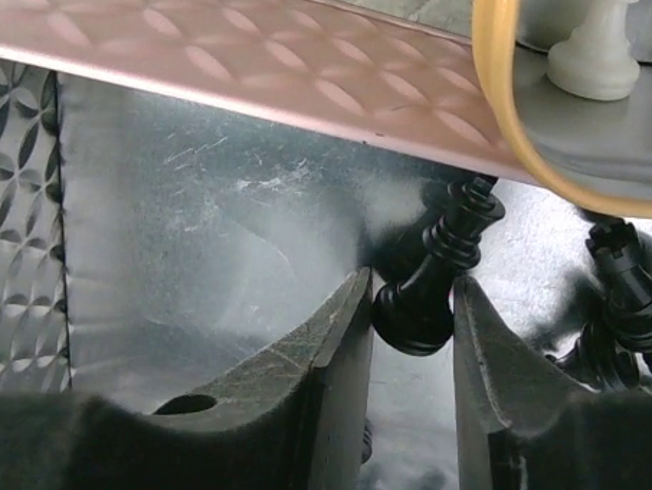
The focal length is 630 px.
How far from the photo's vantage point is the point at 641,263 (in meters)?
0.140

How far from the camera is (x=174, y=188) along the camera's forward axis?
146 millimetres

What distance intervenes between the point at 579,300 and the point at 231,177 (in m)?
0.090

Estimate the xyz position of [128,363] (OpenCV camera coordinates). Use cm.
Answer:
(-5.3, 3.2, 18.5)

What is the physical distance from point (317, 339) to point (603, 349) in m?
0.079

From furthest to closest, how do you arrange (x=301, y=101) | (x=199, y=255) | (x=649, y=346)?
(x=199, y=255)
(x=649, y=346)
(x=301, y=101)

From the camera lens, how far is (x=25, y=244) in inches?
5.52

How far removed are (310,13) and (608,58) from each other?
0.051 meters

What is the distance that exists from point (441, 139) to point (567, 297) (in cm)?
8.9

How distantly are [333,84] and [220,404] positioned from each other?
1.71 inches

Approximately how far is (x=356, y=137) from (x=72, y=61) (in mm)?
35

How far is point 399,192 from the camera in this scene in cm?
13.9

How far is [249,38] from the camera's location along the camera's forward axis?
0.092m

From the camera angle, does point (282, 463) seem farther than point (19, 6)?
No

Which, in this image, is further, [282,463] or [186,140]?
[186,140]

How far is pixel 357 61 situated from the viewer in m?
0.094

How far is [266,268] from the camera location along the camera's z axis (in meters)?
0.158

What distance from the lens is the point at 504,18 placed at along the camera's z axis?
0.059 metres

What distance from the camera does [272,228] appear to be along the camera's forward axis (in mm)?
150

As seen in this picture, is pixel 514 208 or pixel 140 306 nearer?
pixel 514 208

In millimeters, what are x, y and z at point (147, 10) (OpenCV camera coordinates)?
(-25, -34, 93)

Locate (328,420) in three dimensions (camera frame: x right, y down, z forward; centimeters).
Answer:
(0.1, 2.0, 7.3)

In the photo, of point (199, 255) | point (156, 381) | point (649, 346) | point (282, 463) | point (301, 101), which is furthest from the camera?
point (156, 381)
